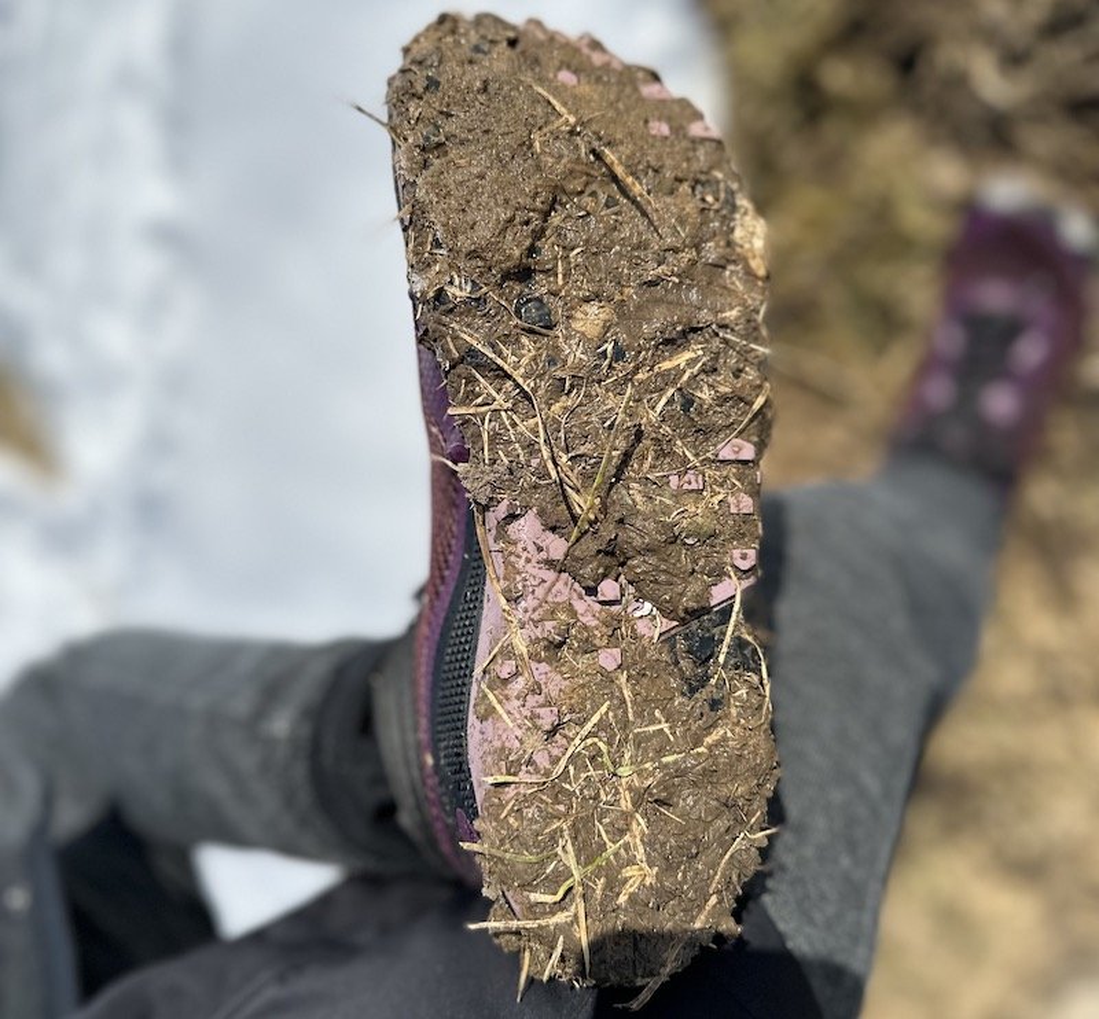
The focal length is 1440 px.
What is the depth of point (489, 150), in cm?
40.7
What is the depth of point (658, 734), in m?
0.404
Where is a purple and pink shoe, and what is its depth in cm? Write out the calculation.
Pixel: (581, 496)
Edges: (547, 29), (622, 983)
Apparent size = sqrt((622 - 547)**2 + (983 - 29)**2) = 957 px
True size ~ 27.0 cm
Distance from the camera = focal length * true size / apparent size = 1440 * 27.0 / 957 = 40.6 cm
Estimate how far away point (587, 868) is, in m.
0.398
